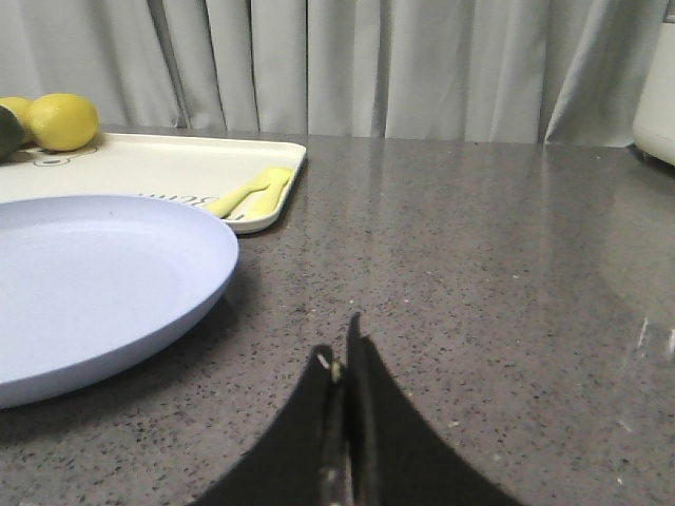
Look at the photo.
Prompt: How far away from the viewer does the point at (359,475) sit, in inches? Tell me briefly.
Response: About 3.1 inches.

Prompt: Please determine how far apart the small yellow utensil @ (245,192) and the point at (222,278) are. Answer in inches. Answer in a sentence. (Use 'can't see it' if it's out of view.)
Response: The distance is about 8.2 inches.

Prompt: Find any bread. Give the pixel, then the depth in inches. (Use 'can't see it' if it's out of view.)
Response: can't see it

